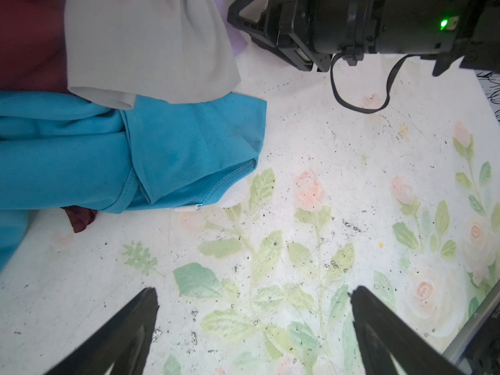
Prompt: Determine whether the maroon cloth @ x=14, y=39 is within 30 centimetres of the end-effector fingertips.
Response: Yes

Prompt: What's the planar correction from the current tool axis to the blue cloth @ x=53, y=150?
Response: 13.3 centimetres to the left, then 4.1 centimetres up

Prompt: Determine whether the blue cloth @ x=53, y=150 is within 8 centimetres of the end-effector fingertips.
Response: No

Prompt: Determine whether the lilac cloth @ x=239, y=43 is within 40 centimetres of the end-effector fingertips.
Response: Yes

